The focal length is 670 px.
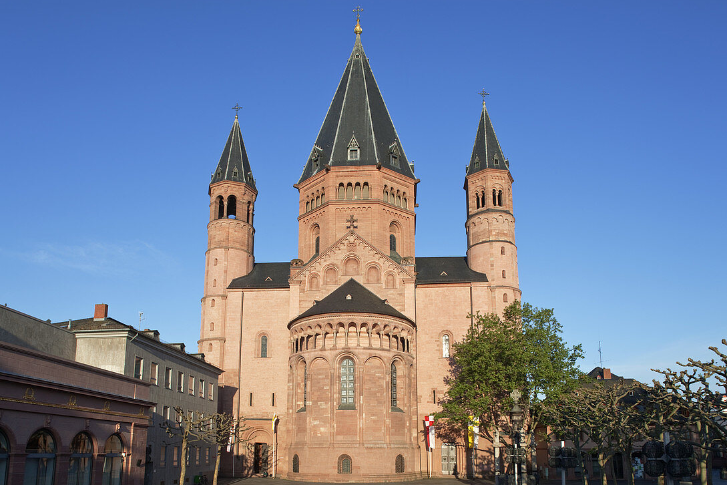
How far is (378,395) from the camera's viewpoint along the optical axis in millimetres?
51060

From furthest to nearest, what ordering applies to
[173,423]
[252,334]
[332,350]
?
[252,334] → [332,350] → [173,423]

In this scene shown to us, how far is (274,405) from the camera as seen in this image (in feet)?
194

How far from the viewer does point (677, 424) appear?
105 feet

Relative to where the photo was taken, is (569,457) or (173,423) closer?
(569,457)

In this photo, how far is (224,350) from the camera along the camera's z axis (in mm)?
61058

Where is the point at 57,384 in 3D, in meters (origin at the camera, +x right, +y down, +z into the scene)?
(-11.76, 5.46, 25.77)

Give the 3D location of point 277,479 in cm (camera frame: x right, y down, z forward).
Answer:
(-691, 1904, 5379)

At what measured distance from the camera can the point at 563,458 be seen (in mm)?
30940

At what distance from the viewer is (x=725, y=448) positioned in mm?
27736

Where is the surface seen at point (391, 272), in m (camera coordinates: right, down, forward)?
(2.51, 2.66, 60.07)

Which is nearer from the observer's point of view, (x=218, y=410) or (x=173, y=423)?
(x=173, y=423)

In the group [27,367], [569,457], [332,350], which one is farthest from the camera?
[332,350]

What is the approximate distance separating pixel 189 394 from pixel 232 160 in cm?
2807

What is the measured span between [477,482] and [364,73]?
42408 millimetres

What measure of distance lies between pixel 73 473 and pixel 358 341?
26.8 metres

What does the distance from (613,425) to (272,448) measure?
105 feet

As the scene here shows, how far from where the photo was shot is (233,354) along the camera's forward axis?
2392 inches

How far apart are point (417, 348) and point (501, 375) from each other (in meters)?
11.9

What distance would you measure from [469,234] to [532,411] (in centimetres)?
2020

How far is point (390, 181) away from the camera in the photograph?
217 feet

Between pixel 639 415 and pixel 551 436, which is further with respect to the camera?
pixel 551 436

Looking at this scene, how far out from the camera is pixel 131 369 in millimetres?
37340
